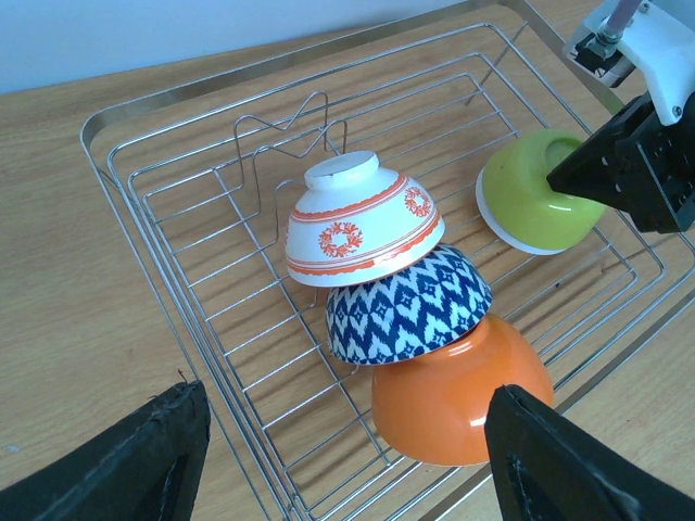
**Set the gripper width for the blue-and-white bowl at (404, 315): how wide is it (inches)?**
Close to 1.9 in.

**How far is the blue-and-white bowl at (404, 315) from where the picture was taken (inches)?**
Close to 9.5 in.

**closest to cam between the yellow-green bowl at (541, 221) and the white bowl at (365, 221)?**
The white bowl is the nearer one.

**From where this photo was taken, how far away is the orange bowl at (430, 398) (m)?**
Looks like 0.234 m.

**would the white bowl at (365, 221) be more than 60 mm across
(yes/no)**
Yes.

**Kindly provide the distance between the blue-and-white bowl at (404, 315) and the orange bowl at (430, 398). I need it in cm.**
~4.8 cm

